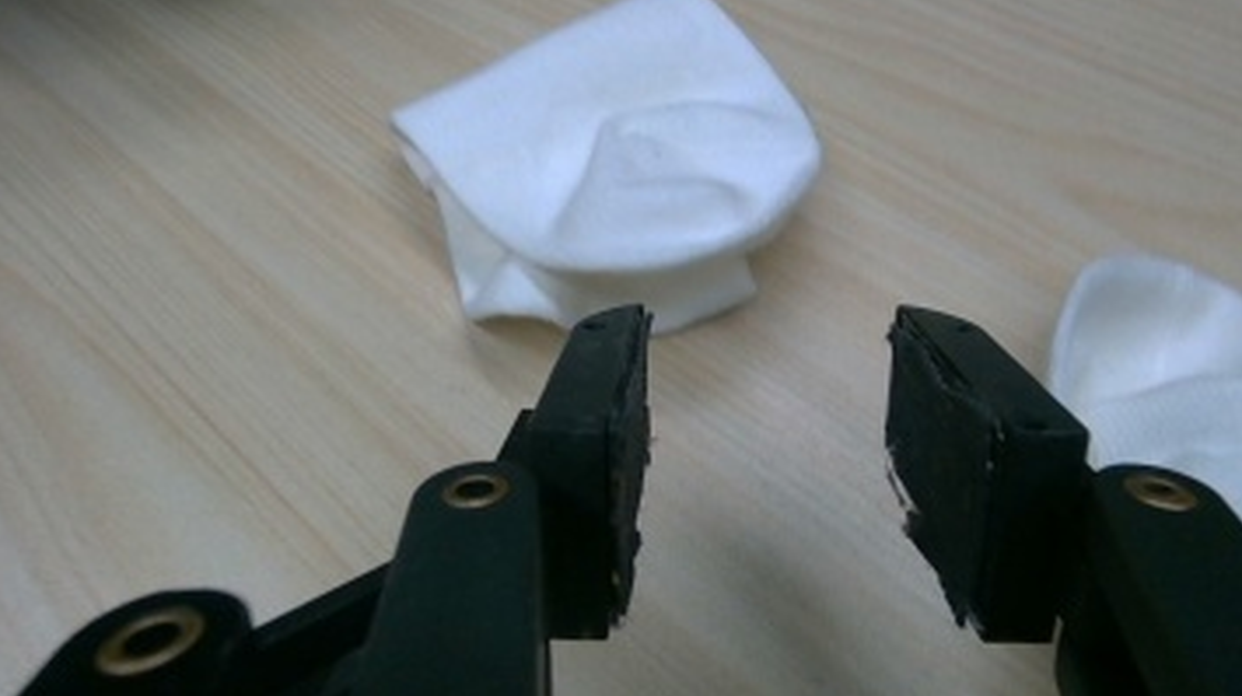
Operator: I'd like to know the width of the fabric at (614, 155).
Robot: 0.083 meters
Operator: So how far away from us is the fabric at (614, 155) in this picture?
Robot: 0.154 meters
